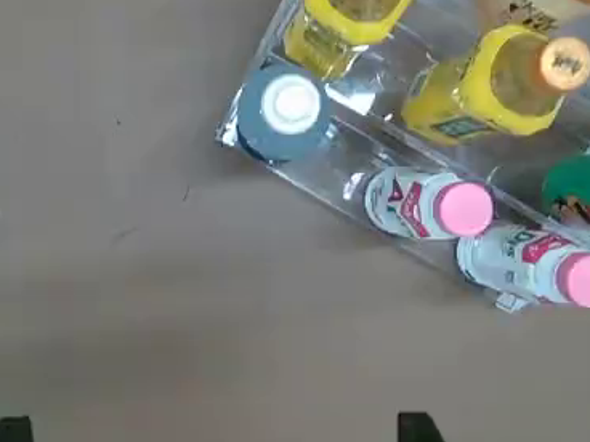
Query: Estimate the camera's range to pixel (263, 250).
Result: Approximately 637 mm.
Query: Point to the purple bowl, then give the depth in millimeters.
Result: No purple bowl in view.
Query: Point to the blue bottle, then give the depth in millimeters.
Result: (282, 109), 409 mm
